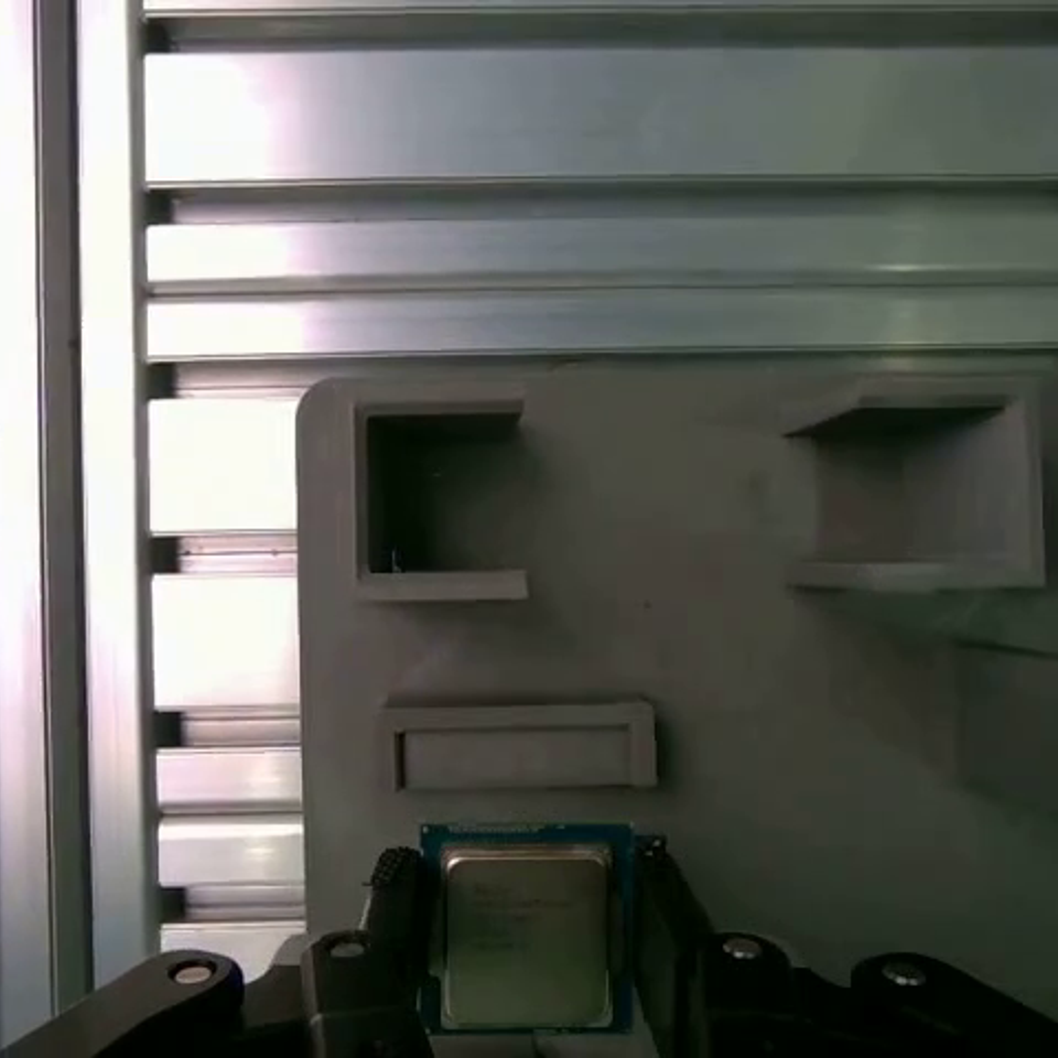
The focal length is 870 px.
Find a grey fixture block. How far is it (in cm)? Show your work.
Pixel: (924, 474)
Endpoints: (813, 487), (1038, 481)
Apparent size = sqrt((1038 - 813)^2 + (487 - 481)^2) = 225 px
Physical size: about 4.7 cm
Distance = focal length * physical size / apparent size = 870 * 4.7 / 225 = 18.2 cm
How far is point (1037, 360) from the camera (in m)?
0.203
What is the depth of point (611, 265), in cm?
20.2
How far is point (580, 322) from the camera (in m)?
0.201
